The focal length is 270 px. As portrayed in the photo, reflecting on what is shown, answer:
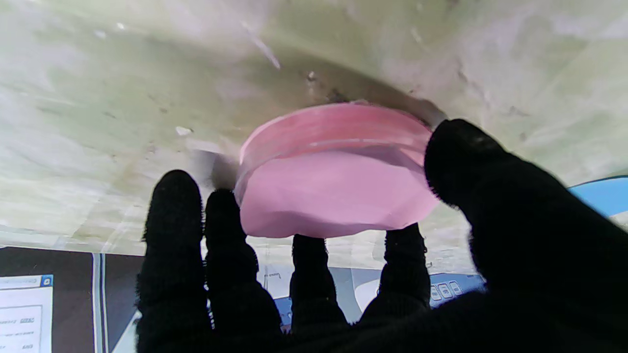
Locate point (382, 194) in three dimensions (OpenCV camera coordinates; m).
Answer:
(0.028, 0.007, 0.107)

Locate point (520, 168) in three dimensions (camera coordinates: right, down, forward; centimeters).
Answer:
(4.9, -0.2, 6.3)

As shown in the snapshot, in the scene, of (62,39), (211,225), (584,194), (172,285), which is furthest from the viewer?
(584,194)

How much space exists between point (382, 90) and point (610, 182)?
165 millimetres

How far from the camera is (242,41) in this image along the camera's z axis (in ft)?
0.222

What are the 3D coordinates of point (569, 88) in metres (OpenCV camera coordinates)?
(0.082, -0.028, 0.085)

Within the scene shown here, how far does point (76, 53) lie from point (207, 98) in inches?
1.31

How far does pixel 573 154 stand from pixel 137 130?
0.610 ft

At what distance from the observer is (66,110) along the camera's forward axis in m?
0.087

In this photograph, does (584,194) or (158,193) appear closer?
(158,193)

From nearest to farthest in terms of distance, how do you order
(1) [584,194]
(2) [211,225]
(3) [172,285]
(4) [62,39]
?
(4) [62,39] → (3) [172,285] → (2) [211,225] → (1) [584,194]

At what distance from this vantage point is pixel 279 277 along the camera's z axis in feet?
1.339

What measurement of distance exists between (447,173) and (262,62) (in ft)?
0.200

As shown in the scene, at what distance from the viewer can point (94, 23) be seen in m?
0.062

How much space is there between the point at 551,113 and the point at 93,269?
1.462 feet

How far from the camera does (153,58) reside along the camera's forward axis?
71mm

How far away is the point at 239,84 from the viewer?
80 millimetres

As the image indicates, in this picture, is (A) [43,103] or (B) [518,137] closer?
(A) [43,103]

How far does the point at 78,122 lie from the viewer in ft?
0.305

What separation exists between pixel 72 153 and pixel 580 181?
0.255 meters

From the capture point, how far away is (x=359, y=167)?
95 mm

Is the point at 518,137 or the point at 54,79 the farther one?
the point at 518,137

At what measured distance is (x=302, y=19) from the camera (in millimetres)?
63
